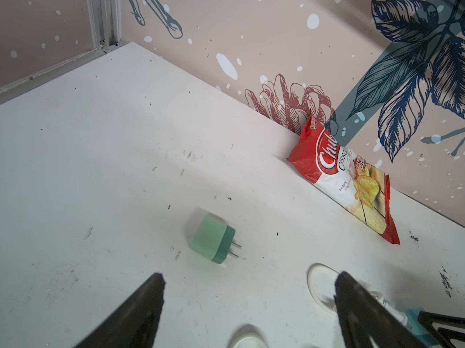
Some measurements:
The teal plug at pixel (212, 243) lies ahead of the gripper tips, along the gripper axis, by 116 millimeters.
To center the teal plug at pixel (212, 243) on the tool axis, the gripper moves 43 millimeters to the left and 96 millimeters down.
